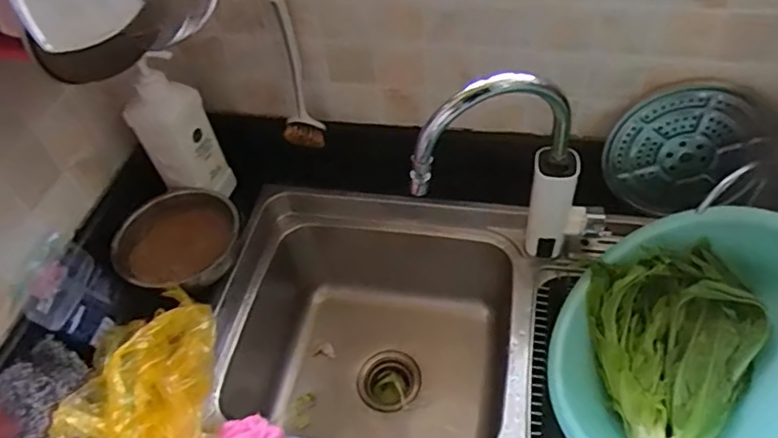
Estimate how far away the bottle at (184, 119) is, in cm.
83.3
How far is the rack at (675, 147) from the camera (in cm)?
84.7
